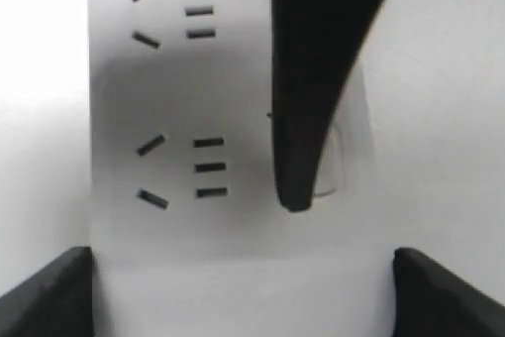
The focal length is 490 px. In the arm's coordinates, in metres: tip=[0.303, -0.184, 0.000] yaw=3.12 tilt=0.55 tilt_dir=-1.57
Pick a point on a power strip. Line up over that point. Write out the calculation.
Power strip: at (243, 295)
Spot straight below the gripper: (247, 303)
Gap right in the picture ≈ -0.001 m
Gap up in the picture ≈ 0.002 m
Picture right, in the arm's axes = (cos(yaw), sin(yaw)) = (cos(3.12), sin(3.12)) = (-1.000, 0.022)
Picture up, in the arm's axes = (-sin(yaw), cos(yaw)) = (-0.022, -1.000)
Move = gap right × picture right + gap up × picture up = -0.001 × (-1.000, 0.022) + 0.002 × (-0.022, -1.000) = (0.001, -0.002) m
Target = tip + move = (0.303, -0.184) + (0.001, -0.002) = (0.304, -0.186) m
Length of the move = √(0.001² + (-0.002)²) = 0.002 m
Lined up already (within 0.02 m)? 0.002 < 0.02, so yes
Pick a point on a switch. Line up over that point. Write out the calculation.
Switch: at (334, 169)
Spot straight below the gripper: (247, 303)
Gap right in the picture ≈ 0.020 m
Gap up in the picture ≈ 0.030 m
Picture right, in the arm's axes = (cos(yaw), sin(yaw)) = (cos(3.12), sin(3.12)) = (-1.000, 0.022)
Picture up, in the arm's axes = (-sin(yaw), cos(yaw)) = (-0.022, -1.000)
Move = gap right × picture right + gap up × picture up = 0.020 × (-1.000, 0.022) + 0.030 × (-0.022, -1.000) = (-0.021, -0.030) m
Target = tip + move = (0.303, -0.184) + (-0.021, -0.030) = (0.282, -0.214) m
Length of the move = √((-0.021)² + (-0.030)²) = 0.037 m
Lined up already (within 0.02 m)? 0.037 ≥ 0.02, so no
